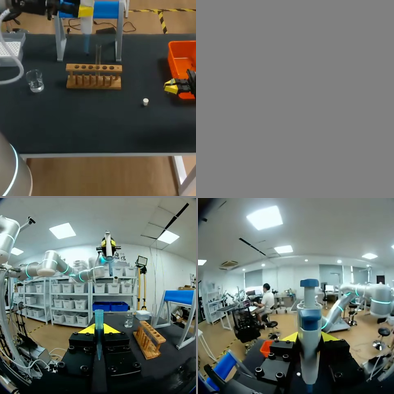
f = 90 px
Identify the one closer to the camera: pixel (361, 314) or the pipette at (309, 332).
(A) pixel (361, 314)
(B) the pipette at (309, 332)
(B) the pipette at (309, 332)
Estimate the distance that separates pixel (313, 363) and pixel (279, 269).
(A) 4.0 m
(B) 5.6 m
(B) 5.6 m
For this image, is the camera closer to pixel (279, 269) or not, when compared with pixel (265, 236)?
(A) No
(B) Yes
(A) No
